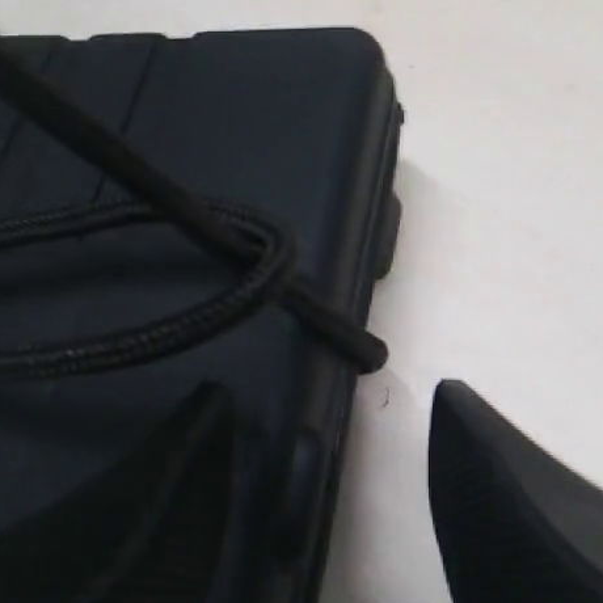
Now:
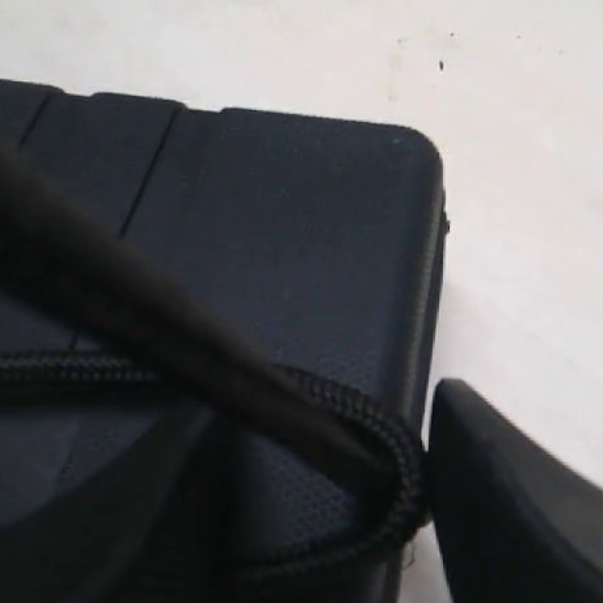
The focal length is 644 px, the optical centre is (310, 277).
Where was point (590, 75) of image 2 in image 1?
out of view
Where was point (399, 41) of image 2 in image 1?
out of view
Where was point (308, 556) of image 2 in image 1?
[262, 385]
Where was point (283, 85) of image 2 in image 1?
hidden
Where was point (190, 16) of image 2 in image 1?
out of view
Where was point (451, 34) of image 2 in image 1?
out of view
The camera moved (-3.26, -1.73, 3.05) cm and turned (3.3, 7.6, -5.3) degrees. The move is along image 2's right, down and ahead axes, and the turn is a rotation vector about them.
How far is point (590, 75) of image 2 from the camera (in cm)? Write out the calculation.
Same point in image 1: out of view, so can't triangulate
Depth ≈ 26.0 cm
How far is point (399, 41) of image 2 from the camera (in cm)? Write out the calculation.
Same point in image 1: out of view, so can't triangulate
Depth ≈ 27.9 cm
